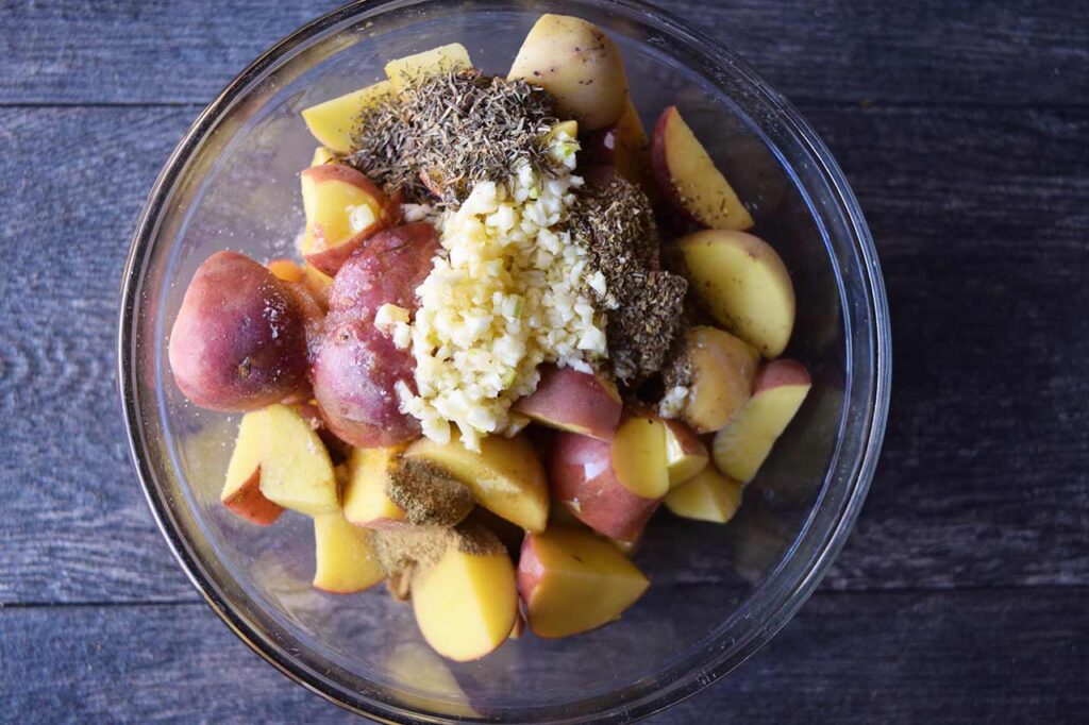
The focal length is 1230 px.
> I want to know how far the yellow potato at [495, 476] is from the halved potato at [741, 286].
Around 10.3 cm.
> Distance of the potato at [237, 336] from the lens?
37.1 cm or so.
> What distance separates the halved potato at [741, 286] from the camera?
Depth: 40.2 cm.
> Quick one: depth of the yellow potato at [495, 476]?
That's 37.9 cm.
> Looking at this photo, is the surface at [111, 46] farther from the camera than the surface at [354, 381]? Return a boolean.
True
